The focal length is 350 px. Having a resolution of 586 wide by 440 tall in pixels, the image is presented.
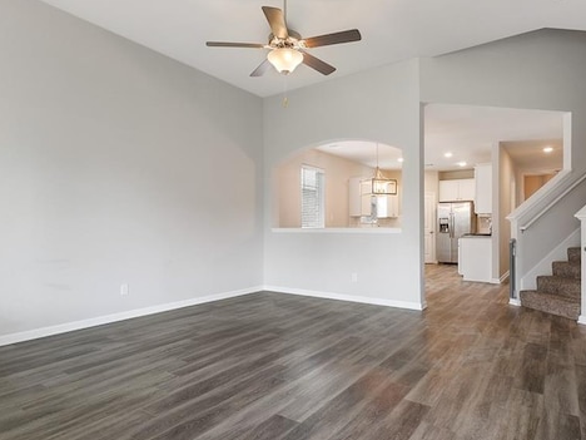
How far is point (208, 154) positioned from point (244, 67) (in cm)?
134

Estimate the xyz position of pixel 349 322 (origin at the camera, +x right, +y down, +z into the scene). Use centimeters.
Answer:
(66, 118, 403)

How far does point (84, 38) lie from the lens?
4.01 meters

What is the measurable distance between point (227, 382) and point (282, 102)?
15.4 feet

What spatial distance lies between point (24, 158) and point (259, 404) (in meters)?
3.28

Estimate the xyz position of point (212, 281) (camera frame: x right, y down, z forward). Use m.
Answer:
(-1.19, 0.92, 5.35)

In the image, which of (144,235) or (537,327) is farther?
(144,235)

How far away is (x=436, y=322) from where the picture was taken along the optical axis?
13.1ft

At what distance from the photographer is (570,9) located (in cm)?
339

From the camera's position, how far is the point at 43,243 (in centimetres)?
369

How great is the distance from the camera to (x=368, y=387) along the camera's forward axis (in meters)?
2.40

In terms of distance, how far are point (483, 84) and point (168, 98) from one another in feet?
13.9

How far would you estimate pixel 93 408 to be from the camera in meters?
2.24

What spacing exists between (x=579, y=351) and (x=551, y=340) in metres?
0.31

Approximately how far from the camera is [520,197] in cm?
904

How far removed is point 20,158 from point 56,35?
4.40ft

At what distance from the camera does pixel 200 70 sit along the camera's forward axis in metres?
5.18

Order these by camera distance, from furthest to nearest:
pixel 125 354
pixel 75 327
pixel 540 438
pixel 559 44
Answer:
1. pixel 559 44
2. pixel 75 327
3. pixel 125 354
4. pixel 540 438

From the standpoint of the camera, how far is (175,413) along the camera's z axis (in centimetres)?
215

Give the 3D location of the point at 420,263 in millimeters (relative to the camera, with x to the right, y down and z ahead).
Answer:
(1678, 576, 4573)

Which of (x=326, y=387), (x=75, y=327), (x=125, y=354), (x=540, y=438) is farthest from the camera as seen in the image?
(x=75, y=327)

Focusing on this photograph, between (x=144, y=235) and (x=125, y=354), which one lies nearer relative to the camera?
(x=125, y=354)

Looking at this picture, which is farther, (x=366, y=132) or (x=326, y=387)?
(x=366, y=132)
